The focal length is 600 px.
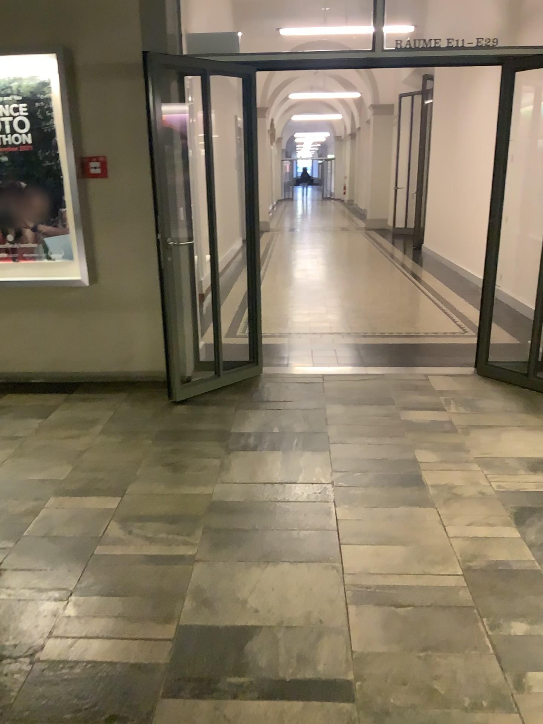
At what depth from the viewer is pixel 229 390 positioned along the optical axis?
4184mm

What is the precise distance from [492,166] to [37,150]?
9.98 ft

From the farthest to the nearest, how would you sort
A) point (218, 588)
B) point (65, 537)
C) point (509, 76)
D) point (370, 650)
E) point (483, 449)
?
point (509, 76), point (483, 449), point (65, 537), point (218, 588), point (370, 650)

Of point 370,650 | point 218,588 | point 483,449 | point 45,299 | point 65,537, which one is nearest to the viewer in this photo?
point 370,650

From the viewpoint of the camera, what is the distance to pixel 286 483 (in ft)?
9.71

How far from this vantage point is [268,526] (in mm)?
2609

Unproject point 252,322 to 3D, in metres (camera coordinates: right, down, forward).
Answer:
(-0.14, -0.23, 4.44)

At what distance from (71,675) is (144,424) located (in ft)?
6.31

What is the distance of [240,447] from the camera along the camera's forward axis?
3357 mm

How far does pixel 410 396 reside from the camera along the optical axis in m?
4.04

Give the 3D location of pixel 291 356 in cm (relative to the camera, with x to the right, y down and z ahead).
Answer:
(17, 2, 481)

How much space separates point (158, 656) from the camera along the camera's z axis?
75.2 inches

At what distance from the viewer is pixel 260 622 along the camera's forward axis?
2.05 metres

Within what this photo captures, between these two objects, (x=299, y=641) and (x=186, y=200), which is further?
(x=186, y=200)

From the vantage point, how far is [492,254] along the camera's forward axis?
4191 millimetres

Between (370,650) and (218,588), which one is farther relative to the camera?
(218,588)

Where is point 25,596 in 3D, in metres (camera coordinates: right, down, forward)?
(-0.89, 0.88, 2.19)

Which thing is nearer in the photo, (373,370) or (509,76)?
(509,76)

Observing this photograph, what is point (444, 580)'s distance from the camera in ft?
7.36

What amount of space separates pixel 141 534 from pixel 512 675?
149 cm

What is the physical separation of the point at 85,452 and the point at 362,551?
1671 mm

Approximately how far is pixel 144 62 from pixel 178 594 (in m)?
3.24

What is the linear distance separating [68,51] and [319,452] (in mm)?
2967
